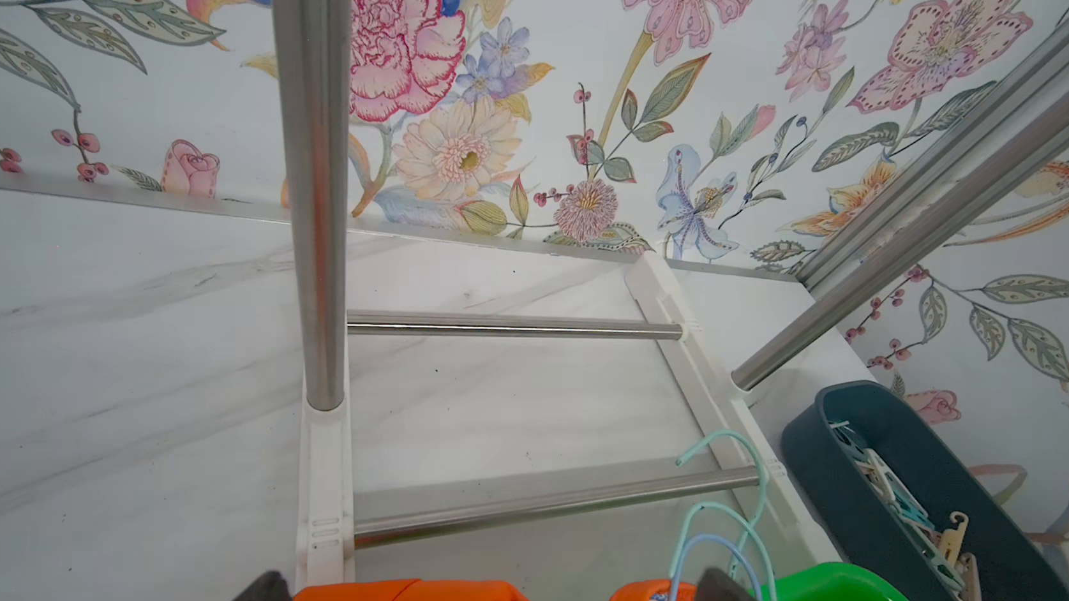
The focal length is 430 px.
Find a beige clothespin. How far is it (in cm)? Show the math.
Position in the image: (954, 536)
Endpoints: (946, 559), (960, 511)
Size in the image = sqrt((960 - 946)**2 + (559 - 511)**2) = 50 px
True size ~ 5.2 cm
Distance = focal length * true size / size in the image = 430 * 5.2 / 50 = 44.7 cm
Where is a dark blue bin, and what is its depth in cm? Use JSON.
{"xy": [873, 541], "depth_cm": 38.2}
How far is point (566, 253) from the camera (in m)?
0.558
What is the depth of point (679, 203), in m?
0.605
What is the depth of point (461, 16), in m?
0.381
